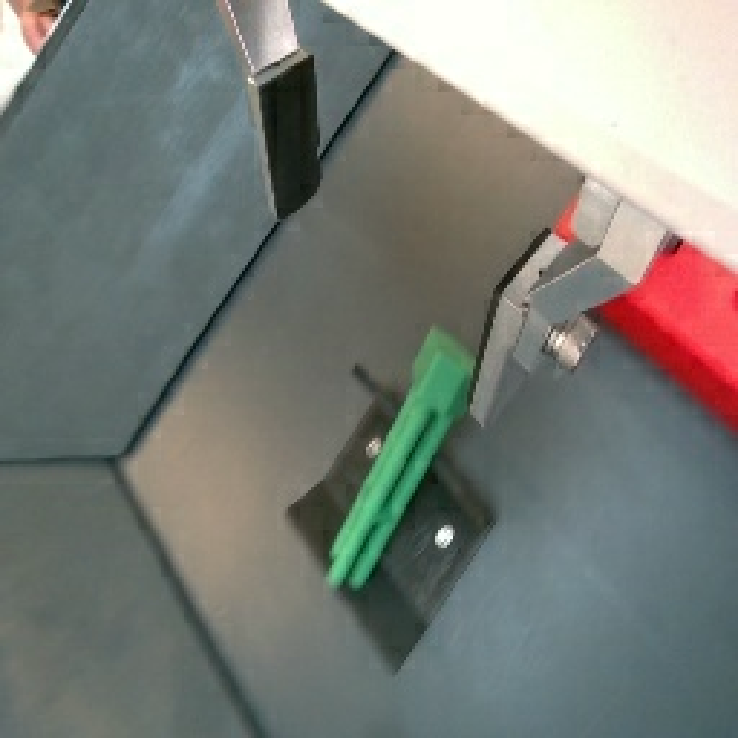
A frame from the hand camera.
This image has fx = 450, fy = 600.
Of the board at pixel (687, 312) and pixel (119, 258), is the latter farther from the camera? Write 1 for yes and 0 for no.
1
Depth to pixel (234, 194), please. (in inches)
16.7
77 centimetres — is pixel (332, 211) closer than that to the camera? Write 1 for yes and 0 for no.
1
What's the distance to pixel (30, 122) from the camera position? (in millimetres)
374
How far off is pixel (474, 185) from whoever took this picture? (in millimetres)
391
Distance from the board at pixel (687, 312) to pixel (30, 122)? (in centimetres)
50.8
